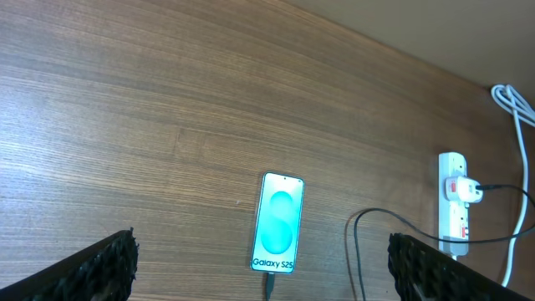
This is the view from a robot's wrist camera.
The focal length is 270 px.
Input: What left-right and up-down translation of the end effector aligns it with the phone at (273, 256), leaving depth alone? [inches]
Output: 0.3 inches to the right, then 9.7 inches down
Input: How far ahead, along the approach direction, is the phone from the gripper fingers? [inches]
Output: 8.8 inches
